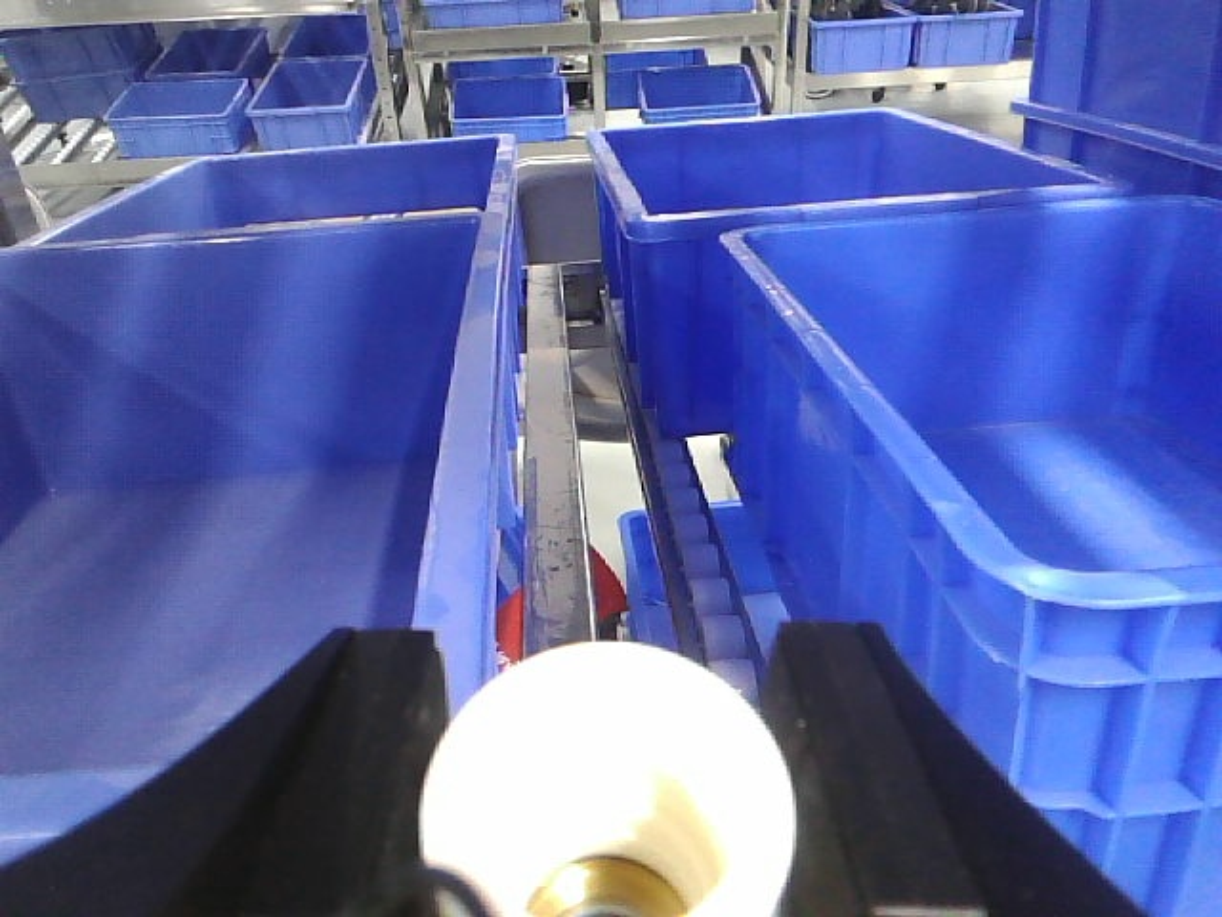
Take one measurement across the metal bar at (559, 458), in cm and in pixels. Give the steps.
True span ≈ 4.0 cm
Opposite edges: (525, 459), (579, 458)
Apparent span = sqrt((579 - 525)^2 + (459 - 458)^2) = 54 px
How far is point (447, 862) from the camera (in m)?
0.095
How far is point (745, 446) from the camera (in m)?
0.624
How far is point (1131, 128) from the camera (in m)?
0.727
